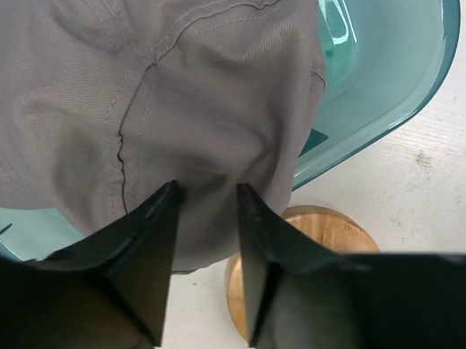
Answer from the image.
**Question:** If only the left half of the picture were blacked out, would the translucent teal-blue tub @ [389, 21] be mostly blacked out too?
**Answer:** No.

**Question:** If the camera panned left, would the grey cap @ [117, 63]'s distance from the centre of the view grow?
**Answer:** No.

